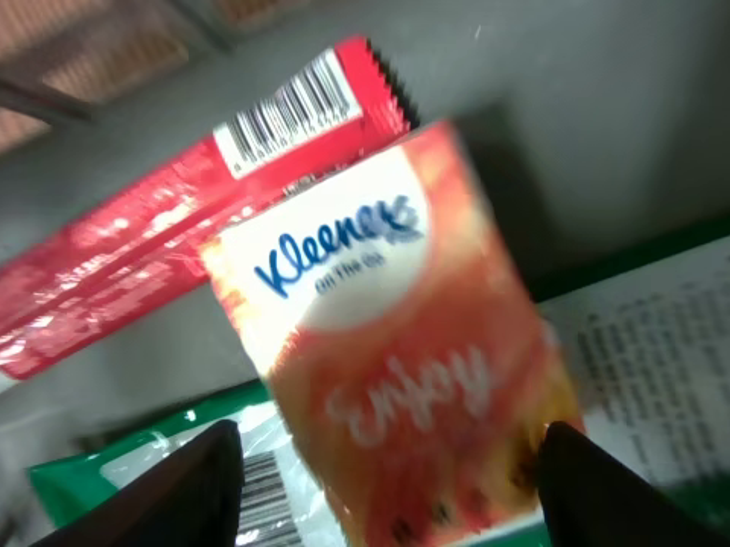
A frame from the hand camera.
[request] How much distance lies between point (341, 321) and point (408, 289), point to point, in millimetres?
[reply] roughly 13 millimetres
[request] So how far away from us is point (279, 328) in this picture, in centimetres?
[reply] Point (279, 328) sits about 9.2 centimetres away.
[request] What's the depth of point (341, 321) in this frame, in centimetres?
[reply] I'd say 9.0 centimetres.
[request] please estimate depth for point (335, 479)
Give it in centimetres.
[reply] That's 9.4 centimetres.
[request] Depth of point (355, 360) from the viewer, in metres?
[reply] Somewhere near 0.090 metres.
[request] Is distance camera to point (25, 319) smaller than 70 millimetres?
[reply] No
